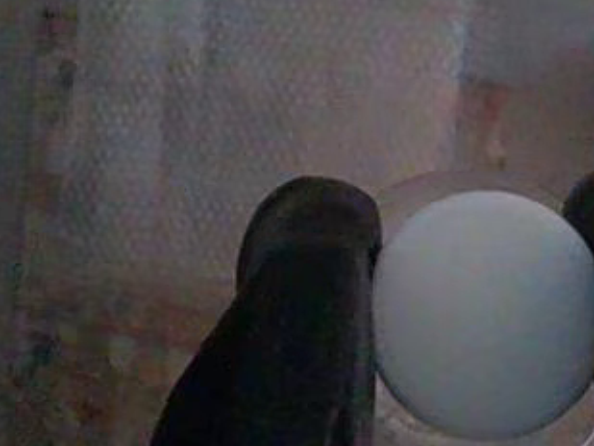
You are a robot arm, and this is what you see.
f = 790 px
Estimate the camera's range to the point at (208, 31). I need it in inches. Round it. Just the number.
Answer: 24
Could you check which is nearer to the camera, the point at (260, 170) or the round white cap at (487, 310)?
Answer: round white cap at (487, 310)
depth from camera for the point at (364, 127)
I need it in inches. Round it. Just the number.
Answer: 23
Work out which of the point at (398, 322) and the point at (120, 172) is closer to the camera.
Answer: point at (398, 322)
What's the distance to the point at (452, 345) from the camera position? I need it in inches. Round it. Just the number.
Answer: 3
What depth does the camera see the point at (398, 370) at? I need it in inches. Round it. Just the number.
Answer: 3
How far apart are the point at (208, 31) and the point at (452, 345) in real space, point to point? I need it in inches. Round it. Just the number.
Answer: 22
